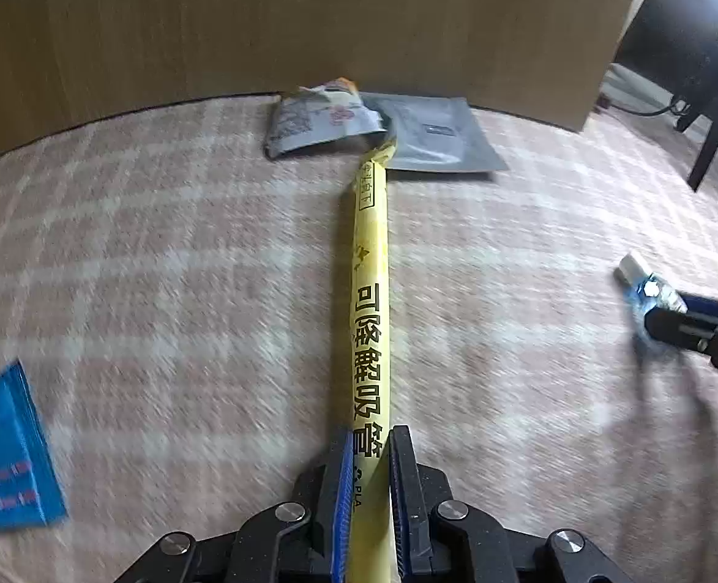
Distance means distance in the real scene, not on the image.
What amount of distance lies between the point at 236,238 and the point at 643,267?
0.198 m

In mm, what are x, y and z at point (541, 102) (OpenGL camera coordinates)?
(116, 128, -204)

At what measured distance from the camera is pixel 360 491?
10.0 cm

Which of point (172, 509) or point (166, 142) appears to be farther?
point (166, 142)

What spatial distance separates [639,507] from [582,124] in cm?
24.0

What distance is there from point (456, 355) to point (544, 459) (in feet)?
0.175

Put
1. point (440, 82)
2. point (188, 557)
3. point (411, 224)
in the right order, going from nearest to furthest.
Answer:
point (188, 557) < point (411, 224) < point (440, 82)

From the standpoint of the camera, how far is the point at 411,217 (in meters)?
0.164

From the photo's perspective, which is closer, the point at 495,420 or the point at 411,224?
the point at 495,420

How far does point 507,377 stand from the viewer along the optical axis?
133mm

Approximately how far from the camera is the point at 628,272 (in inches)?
6.35

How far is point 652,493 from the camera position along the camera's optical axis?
0.112 m

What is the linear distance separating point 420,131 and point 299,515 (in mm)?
184

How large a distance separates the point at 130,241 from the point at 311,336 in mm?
96

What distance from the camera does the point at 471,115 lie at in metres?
0.204

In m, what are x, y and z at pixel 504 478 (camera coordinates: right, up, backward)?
(0.052, -0.065, -0.114)

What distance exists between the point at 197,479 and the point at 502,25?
26.2 centimetres

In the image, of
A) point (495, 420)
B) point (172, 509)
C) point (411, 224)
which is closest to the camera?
point (172, 509)

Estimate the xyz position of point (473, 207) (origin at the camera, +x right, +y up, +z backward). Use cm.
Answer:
(5.4, 4.1, -17.1)

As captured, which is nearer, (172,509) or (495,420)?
(172,509)

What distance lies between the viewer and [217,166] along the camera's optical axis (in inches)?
6.69

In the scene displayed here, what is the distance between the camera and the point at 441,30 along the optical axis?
0.558 feet

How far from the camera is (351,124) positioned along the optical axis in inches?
6.97
